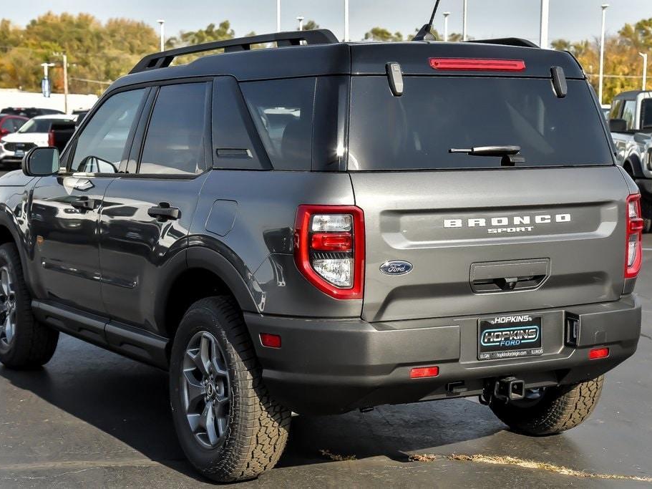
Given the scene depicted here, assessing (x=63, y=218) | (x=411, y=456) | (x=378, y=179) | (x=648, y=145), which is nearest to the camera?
(x=378, y=179)

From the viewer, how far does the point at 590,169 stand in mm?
4643

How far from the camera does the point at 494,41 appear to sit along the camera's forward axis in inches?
209

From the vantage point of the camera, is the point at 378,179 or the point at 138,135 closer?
the point at 378,179

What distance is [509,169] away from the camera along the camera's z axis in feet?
14.5

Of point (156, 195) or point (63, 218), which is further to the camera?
point (63, 218)

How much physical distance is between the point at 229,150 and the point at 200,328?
2.70 feet

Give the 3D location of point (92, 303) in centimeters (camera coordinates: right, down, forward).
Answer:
(-128, 32, 570)

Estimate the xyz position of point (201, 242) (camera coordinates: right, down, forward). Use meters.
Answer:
(-0.55, -0.01, 4.60)

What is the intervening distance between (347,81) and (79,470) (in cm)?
221

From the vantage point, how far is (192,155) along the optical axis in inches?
196

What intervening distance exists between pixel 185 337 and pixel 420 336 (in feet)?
4.07

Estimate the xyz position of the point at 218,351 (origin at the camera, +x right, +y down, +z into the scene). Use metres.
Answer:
(-0.48, 0.48, 4.65)

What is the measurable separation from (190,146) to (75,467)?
1.62 meters

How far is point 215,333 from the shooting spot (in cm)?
455

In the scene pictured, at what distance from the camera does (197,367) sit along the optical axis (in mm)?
4837

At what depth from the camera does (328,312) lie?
407cm

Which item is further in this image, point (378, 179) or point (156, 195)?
point (156, 195)

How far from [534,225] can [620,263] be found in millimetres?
522

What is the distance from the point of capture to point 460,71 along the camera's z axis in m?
4.46

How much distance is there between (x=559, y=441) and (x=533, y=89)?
188cm

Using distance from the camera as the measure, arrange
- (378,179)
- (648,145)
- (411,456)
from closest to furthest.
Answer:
(378,179) → (411,456) → (648,145)

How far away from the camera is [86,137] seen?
6177mm
